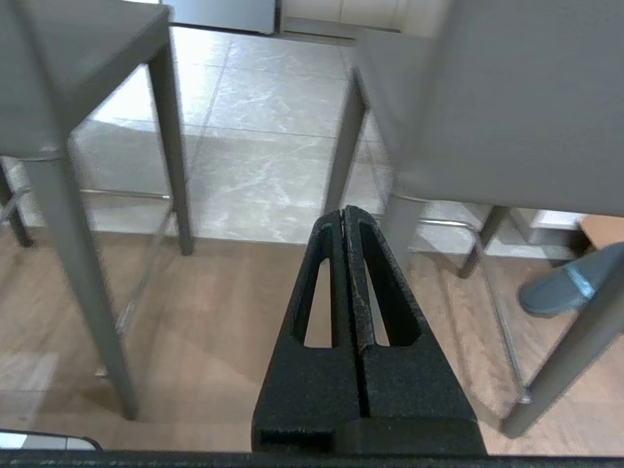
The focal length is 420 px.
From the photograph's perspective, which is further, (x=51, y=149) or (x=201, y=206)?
(x=201, y=206)

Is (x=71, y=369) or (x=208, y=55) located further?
(x=208, y=55)

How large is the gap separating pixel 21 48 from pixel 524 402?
85.7cm

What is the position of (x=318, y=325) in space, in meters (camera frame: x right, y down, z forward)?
(0.016, 0.210, 0.962)

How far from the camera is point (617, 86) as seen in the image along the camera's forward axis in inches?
13.56

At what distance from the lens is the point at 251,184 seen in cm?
130.3

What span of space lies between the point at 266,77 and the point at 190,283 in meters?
1.28

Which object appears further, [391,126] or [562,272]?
[562,272]

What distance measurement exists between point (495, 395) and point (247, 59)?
1.85 m

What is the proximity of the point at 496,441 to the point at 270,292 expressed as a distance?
0.56 m

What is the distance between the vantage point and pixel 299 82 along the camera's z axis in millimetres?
1941

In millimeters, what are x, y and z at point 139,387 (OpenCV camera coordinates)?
(-327, 291, 784)

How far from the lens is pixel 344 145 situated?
32.46 inches

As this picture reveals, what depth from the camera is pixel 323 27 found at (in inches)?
95.95

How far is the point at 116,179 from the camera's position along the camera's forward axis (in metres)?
1.22

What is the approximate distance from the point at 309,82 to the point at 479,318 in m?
1.37

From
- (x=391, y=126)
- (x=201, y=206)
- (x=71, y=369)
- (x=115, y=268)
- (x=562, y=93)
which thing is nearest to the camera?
(x=562, y=93)

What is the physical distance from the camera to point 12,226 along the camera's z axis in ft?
3.09

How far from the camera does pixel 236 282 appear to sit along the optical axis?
999 mm

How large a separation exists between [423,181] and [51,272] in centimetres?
89.7

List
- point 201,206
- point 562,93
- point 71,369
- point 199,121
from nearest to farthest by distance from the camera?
point 562,93 < point 71,369 < point 201,206 < point 199,121

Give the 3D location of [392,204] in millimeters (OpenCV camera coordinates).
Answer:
(86, -32, 447)

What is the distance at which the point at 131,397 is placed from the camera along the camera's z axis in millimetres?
694
